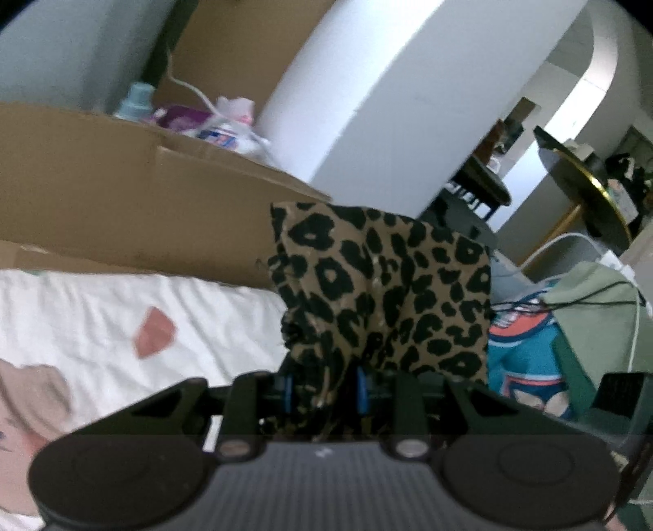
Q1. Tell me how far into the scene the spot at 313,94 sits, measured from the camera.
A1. Along the camera's viewing axis, the spot at 313,94 is 38.7 centimeters out.

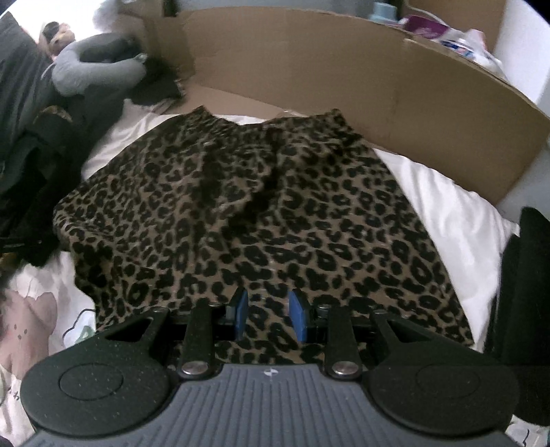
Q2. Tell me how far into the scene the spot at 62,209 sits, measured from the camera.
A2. Along the camera's viewing axis, the spot at 62,209 is 31.6 centimeters out.

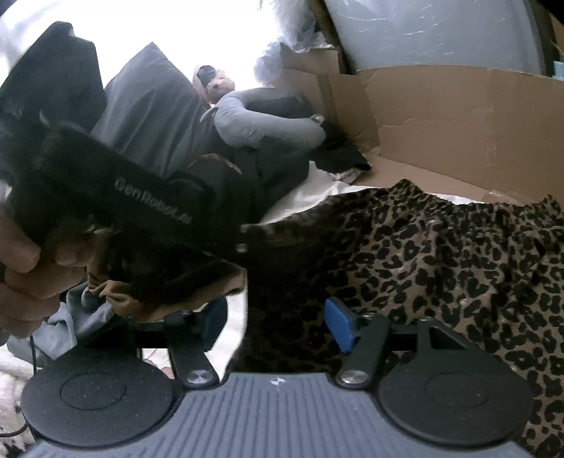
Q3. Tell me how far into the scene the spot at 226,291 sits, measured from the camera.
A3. Along the camera's viewing axis, the spot at 226,291 is 38.4 centimeters out.

